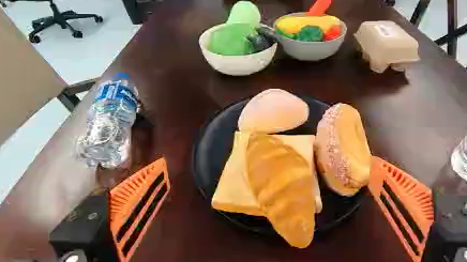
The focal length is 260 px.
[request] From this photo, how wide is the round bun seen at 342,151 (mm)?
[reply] 66 millimeters
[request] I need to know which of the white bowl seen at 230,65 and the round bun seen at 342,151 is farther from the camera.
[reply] the white bowl
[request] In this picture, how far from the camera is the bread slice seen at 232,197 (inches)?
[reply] 11.1 inches
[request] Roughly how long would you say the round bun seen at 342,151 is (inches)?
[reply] 4.7 inches
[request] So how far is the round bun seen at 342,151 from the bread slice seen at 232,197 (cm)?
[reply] 13.9 centimeters
